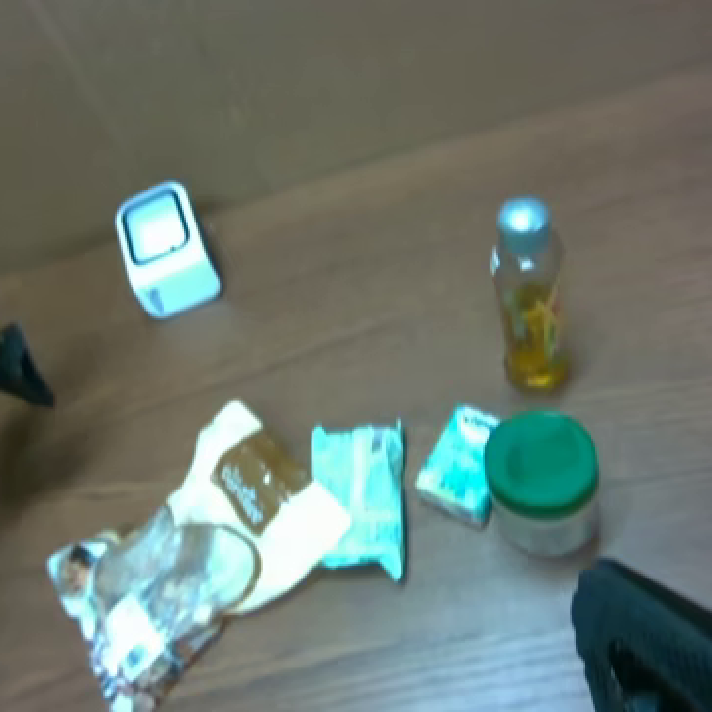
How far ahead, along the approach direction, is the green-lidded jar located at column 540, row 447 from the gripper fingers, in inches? 10.3 in.
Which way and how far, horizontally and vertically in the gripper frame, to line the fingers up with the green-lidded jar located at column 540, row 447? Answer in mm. Go 164 mm to the right and 144 mm down.
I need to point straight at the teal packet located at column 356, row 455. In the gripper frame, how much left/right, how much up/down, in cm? To center the teal packet located at column 356, row 455 on the tool axis, the gripper moves 6.7 cm to the right and 21.2 cm down.
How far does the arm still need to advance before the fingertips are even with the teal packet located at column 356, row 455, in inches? Close to 14.0 in.
